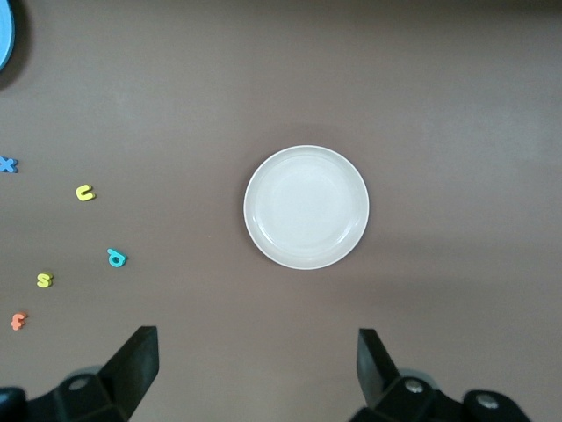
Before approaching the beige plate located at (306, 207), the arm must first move 0.053 meters to the right and 0.023 meters up.
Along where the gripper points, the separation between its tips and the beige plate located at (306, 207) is 0.397 meters.
